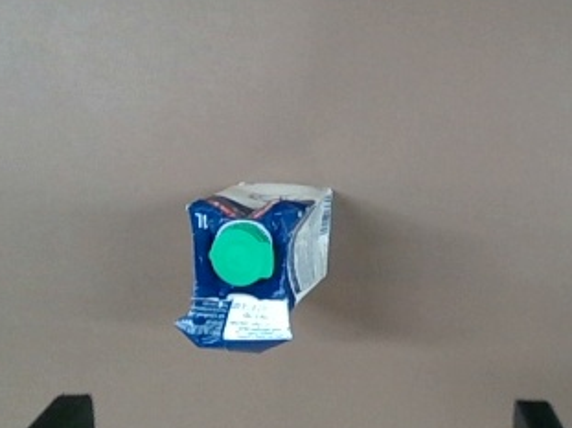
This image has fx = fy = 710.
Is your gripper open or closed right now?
Your gripper is open, with its two fingers wide apart.
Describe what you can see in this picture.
A blue and white carton with a green cap is on a plain brownish surface, with two dark gripper fingertips visible at the bottom corners.
Depth estimate for the point at x=460, y=61, please. A rough figure will do. Spell it out.
Fifty-four centimetres
Measure how far the milk @ x=252, y=265 and the point at x=501, y=228 are from each other. A rough figure will do. Spell it out.
Twenty-five centimetres
Depth-wise, the milk @ x=252, y=265 or the point at x=273, y=100: which comes first?
The milk @ x=252, y=265
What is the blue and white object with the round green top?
A drink carton
